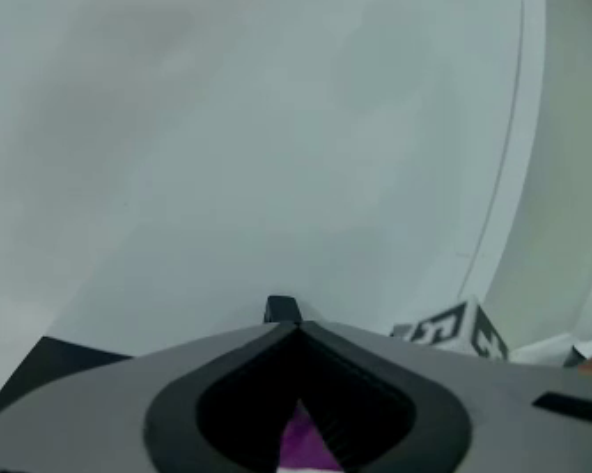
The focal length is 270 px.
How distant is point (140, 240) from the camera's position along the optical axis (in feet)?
1.163

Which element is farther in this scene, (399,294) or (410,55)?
(399,294)

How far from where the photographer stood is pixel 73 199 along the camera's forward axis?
1.028 ft

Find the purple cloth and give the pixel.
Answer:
(303, 445)

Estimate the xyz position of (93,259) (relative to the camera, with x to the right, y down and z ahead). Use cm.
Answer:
(-30.3, 4.4, 34.9)

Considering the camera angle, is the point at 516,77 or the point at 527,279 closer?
the point at 516,77

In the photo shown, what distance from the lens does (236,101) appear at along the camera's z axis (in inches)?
12.42

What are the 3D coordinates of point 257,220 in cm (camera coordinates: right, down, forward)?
(-5.4, -2.2, 37.9)

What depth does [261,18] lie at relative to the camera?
28.0 cm

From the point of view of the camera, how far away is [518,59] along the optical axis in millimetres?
371

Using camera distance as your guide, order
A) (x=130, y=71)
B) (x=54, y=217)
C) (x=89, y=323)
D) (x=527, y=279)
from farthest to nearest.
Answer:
(x=527, y=279) → (x=89, y=323) → (x=54, y=217) → (x=130, y=71)

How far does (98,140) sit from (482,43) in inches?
25.66

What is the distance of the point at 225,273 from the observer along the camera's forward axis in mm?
399

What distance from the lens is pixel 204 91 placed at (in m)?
0.302

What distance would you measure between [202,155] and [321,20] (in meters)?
0.251

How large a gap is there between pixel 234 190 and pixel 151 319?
0.254 metres

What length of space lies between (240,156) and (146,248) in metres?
0.191

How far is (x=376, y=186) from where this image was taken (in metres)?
0.400
